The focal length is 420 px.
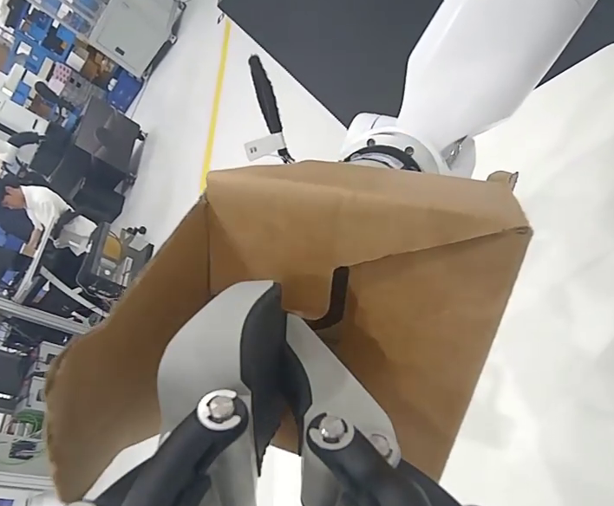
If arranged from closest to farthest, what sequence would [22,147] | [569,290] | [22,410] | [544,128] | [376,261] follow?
[376,261] → [569,290] → [544,128] → [22,410] → [22,147]

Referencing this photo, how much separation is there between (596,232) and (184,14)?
6572 mm

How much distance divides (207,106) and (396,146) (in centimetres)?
365.9

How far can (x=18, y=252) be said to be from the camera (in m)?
2.775

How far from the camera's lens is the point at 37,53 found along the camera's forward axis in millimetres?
5477

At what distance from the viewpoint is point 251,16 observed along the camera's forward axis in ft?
3.454

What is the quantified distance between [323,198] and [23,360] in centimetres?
376.0

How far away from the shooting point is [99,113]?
4.398 metres

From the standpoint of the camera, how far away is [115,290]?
292.7 centimetres

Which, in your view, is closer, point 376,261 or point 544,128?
point 376,261

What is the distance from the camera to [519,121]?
57.5cm

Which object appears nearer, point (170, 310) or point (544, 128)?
point (170, 310)

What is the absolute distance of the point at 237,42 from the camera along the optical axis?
12.340ft

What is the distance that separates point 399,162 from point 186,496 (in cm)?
25.6

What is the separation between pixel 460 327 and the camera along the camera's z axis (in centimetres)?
12.4

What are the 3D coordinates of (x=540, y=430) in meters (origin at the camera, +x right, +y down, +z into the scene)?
(0.230, 0.172, 0.394)

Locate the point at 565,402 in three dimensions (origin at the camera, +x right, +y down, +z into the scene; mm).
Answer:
(250, 143, 392)

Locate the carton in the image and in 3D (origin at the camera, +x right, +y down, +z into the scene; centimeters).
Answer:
(394, 277), at (2.6, 0.7, 12.6)
